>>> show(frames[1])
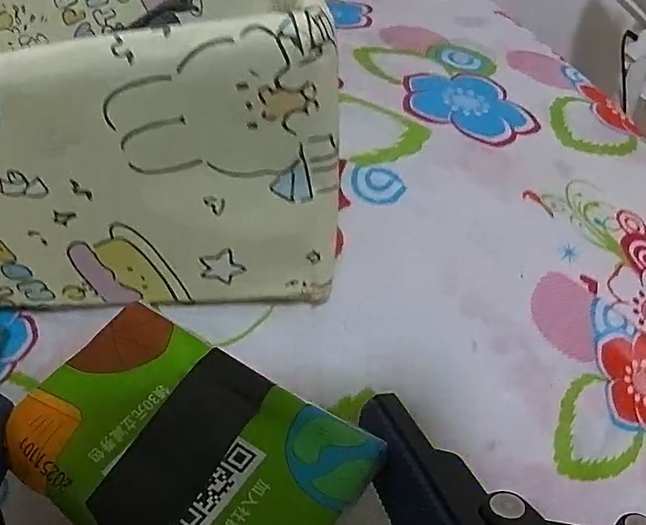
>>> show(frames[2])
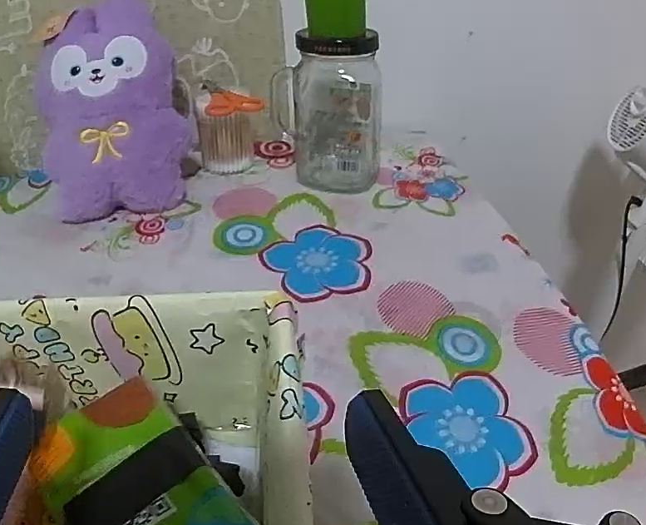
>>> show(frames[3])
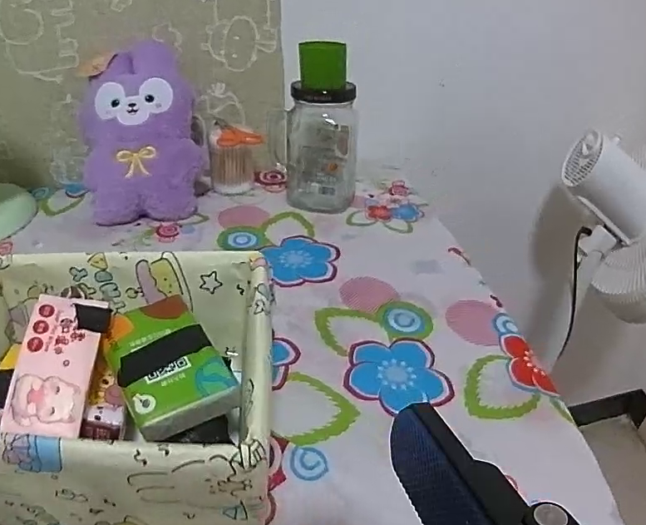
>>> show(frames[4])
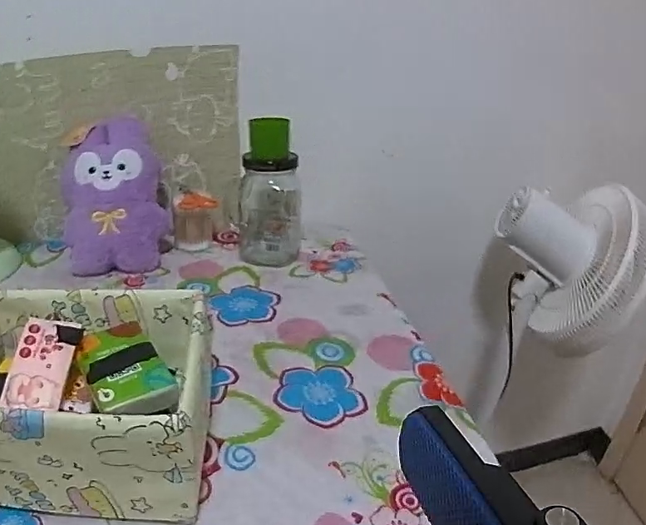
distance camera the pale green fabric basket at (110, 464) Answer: 26.0 cm
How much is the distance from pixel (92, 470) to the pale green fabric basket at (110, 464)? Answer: 1.4 cm
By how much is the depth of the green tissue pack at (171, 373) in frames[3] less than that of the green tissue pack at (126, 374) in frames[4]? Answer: 7.0 cm
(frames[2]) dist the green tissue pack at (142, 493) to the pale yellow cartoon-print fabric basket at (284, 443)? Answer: 4.6 cm
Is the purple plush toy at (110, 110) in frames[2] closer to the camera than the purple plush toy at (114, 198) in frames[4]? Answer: Yes
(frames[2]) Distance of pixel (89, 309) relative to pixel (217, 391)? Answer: 6.7 cm
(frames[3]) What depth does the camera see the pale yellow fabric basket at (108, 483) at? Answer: 18.5 cm
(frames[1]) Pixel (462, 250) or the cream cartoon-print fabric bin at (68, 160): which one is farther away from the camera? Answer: Pixel (462, 250)
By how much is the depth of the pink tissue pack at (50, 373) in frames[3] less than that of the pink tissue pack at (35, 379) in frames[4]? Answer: 6.4 cm
